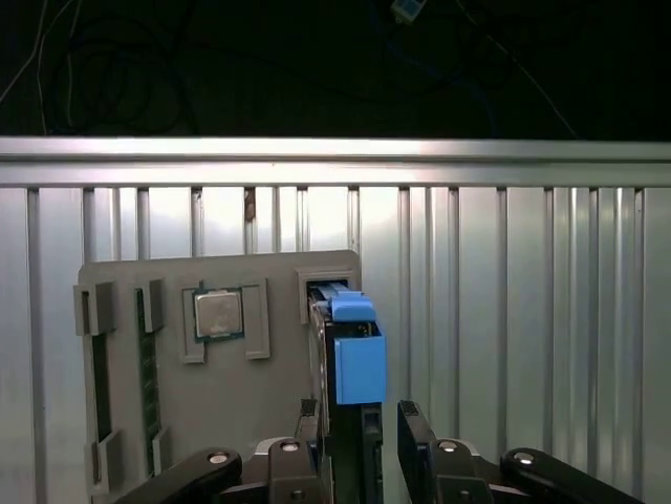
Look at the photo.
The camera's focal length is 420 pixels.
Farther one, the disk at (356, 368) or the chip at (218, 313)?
the chip
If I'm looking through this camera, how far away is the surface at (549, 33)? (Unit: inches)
45.6 inches
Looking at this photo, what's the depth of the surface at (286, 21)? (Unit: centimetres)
108.6 centimetres
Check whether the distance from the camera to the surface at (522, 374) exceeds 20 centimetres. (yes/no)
yes
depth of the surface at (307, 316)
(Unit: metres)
0.289 metres
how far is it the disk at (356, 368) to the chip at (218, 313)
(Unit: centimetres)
16.2 centimetres
